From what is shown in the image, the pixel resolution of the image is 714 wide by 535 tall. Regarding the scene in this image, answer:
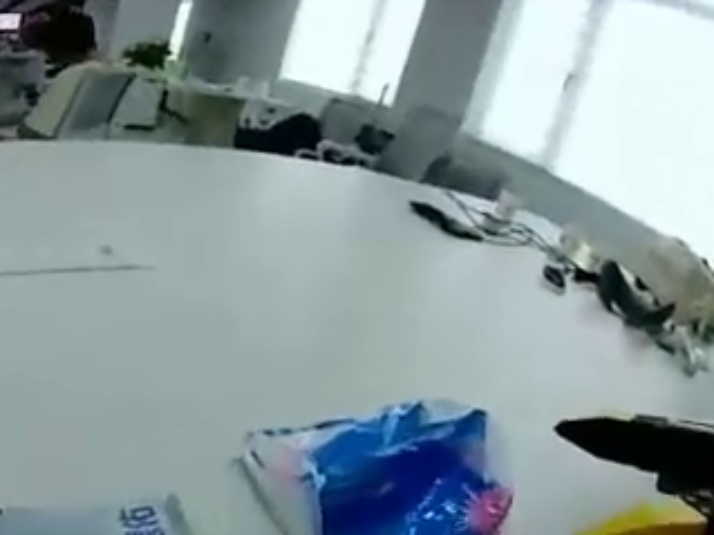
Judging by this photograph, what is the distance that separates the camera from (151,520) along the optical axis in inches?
6.16

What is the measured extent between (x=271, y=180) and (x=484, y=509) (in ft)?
2.313

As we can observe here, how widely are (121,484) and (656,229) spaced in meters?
2.254

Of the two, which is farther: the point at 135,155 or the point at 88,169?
the point at 135,155

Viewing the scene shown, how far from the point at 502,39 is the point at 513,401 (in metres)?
2.625

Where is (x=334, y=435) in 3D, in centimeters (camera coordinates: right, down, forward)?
(-1.2, 9.4, 25.5)

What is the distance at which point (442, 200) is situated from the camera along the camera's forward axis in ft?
3.868

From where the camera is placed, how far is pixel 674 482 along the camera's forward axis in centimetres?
19.8

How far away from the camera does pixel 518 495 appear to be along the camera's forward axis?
273 mm

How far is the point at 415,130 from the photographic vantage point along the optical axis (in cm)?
209.9

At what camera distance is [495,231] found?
1.041 m

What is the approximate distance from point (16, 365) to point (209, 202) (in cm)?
41.4

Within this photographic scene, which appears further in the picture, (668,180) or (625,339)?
(668,180)

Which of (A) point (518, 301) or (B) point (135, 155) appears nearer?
(A) point (518, 301)

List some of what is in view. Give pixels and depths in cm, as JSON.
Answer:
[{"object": "blue tissue pack", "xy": [383, 489], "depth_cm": 21.3}, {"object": "white table", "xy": [90, 352], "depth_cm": 26.8}]

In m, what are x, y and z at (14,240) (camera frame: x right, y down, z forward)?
(-0.326, -0.043, 0.374)

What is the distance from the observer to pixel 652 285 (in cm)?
116.5

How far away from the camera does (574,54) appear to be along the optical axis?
2.136m
